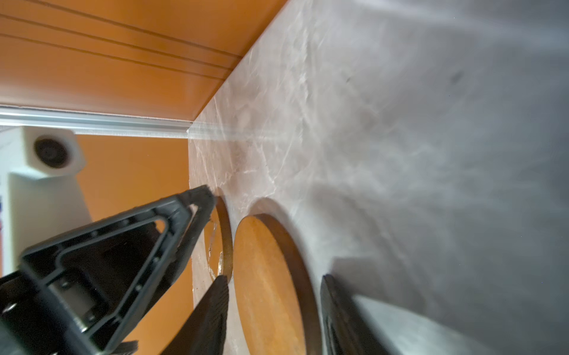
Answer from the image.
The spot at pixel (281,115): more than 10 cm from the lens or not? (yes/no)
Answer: yes
